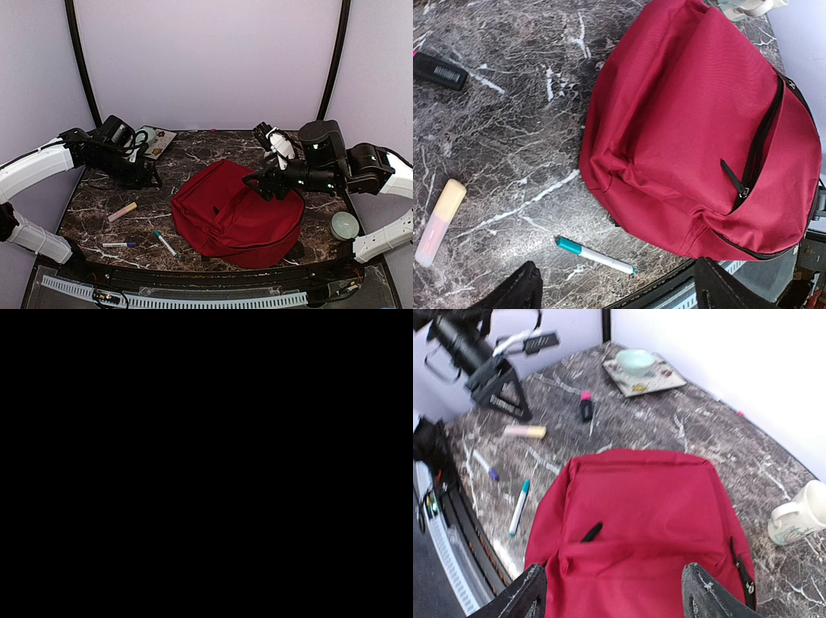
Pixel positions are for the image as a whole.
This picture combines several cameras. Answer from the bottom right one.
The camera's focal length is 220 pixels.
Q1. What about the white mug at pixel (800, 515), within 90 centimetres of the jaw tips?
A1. yes

